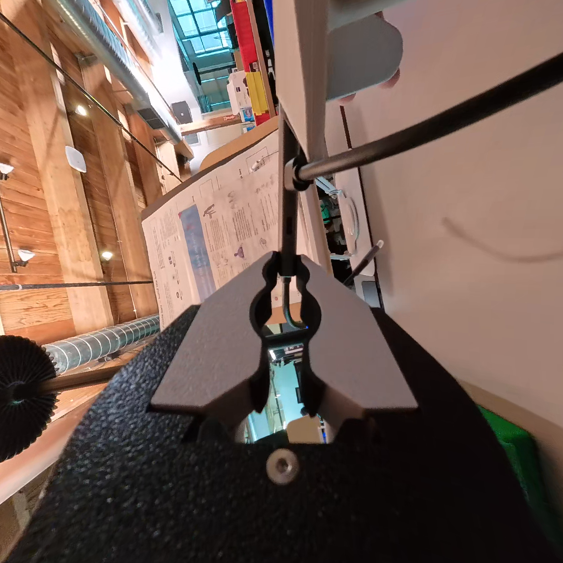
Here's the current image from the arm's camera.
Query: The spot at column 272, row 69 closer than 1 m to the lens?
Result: nope
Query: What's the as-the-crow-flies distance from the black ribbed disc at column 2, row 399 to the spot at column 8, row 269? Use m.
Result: 2.421 m
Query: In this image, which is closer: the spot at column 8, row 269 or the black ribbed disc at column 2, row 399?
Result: the black ribbed disc at column 2, row 399
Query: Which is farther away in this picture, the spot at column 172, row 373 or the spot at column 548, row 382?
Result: the spot at column 548, row 382
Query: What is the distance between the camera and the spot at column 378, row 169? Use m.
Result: 0.368 m
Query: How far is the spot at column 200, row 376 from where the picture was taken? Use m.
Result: 0.071 m
